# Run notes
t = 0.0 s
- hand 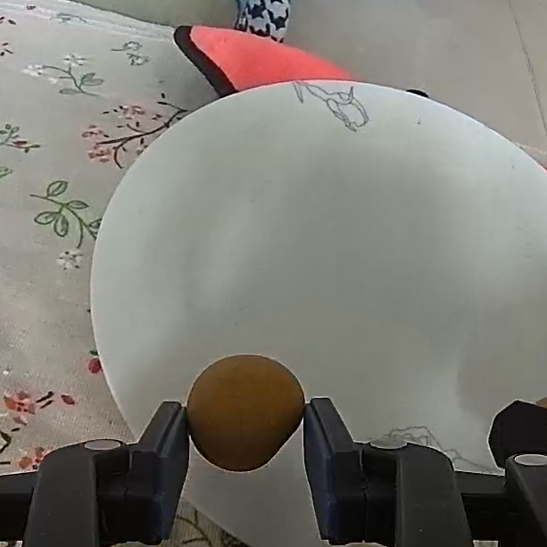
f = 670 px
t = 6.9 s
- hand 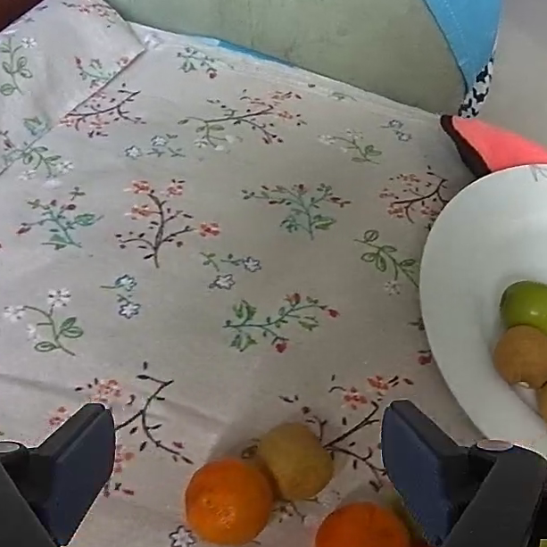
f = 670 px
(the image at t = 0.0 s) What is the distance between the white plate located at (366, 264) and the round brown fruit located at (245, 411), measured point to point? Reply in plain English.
About 0.119 m apart.
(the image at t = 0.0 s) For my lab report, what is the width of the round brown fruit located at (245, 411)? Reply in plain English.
The round brown fruit located at (245, 411): about 0.024 m.
